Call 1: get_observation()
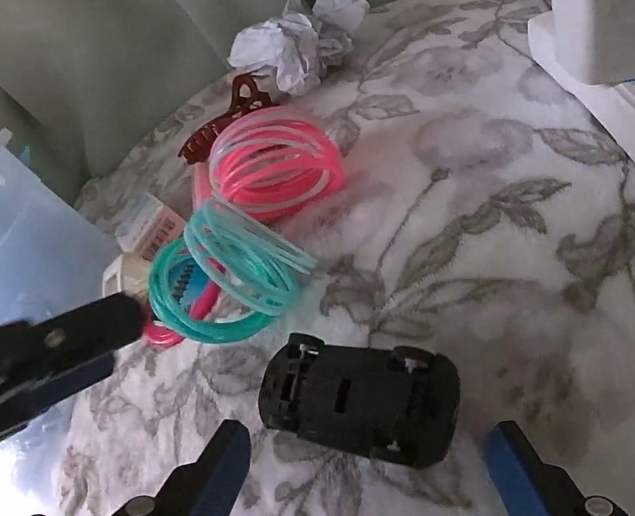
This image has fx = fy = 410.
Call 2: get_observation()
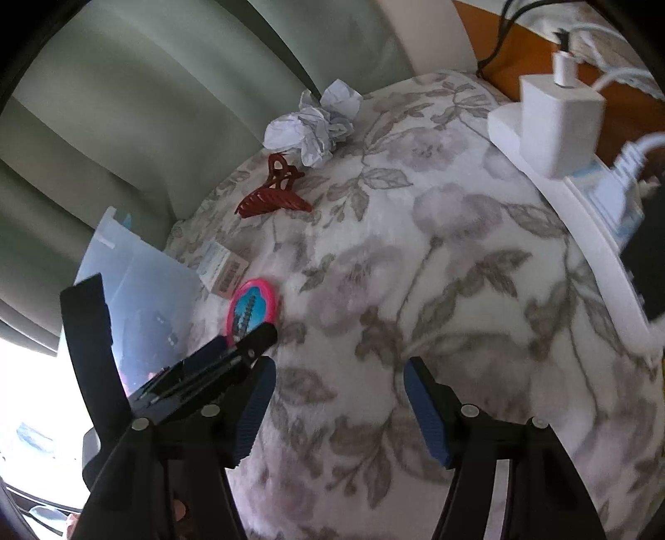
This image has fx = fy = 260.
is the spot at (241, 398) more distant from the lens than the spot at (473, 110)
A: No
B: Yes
A
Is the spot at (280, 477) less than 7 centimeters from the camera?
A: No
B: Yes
A
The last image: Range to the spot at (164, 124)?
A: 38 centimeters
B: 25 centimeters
B
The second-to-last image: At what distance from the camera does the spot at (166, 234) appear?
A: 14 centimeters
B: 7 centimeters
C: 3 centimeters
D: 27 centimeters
D
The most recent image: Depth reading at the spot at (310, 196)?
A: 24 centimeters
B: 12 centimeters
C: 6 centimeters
A
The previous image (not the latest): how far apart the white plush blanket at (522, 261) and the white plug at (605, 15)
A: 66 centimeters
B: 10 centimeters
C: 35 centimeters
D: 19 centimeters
B
